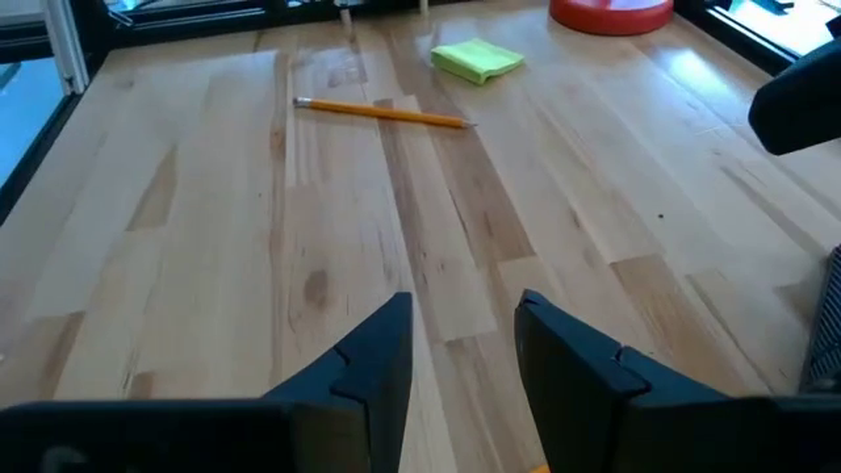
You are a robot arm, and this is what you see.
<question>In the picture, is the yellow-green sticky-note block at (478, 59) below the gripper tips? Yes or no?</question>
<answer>No.</answer>
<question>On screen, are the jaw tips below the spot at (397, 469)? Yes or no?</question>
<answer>No.</answer>
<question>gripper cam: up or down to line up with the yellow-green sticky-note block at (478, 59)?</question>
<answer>Up.</answer>
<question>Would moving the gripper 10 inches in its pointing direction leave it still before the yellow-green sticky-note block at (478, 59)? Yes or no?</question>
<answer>Yes.</answer>
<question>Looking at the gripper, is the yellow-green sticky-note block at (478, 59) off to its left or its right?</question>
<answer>Right.</answer>
